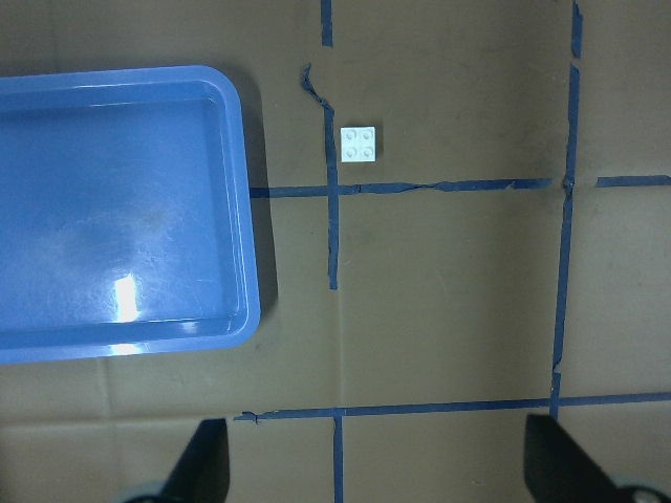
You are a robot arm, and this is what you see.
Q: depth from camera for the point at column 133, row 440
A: 0.526 m
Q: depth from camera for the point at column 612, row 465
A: 0.552 m
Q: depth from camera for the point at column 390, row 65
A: 0.461 m
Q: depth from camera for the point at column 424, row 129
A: 0.474 m
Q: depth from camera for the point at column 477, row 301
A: 0.509 m
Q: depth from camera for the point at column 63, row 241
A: 0.481 m
